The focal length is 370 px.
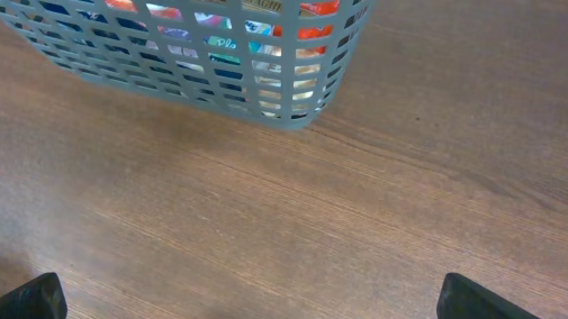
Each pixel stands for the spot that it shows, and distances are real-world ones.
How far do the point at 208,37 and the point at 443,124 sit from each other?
288 mm

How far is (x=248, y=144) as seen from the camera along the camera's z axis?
0.419 metres

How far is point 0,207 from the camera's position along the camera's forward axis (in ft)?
1.269

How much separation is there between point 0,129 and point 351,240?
0.441 meters

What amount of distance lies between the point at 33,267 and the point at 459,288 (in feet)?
1.374

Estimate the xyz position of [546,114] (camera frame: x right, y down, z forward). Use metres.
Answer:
(0.296, -0.052, 0.436)

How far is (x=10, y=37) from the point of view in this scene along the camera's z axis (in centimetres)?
48.1

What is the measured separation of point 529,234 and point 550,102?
0.163 m

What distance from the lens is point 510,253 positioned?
0.376 meters

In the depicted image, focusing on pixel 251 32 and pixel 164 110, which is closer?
pixel 251 32

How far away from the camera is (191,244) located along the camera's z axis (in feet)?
1.228

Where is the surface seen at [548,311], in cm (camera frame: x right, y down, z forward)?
(24.2, 14.0, 35.6)

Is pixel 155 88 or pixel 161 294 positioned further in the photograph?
pixel 155 88

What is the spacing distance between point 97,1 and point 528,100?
0.460m

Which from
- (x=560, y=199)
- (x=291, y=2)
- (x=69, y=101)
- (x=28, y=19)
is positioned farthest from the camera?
(x=69, y=101)

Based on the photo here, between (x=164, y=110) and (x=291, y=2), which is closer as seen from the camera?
(x=291, y=2)

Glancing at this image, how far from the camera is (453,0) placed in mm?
502

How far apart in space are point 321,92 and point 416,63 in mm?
188

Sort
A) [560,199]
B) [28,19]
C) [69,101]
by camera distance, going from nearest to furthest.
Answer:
1. [28,19]
2. [560,199]
3. [69,101]

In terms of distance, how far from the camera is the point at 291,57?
0.266m

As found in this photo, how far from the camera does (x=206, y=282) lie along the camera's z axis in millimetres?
360

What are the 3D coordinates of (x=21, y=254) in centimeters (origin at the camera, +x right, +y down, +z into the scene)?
(-28.2, 10.2, 36.7)

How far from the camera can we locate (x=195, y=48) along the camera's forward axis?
289 millimetres
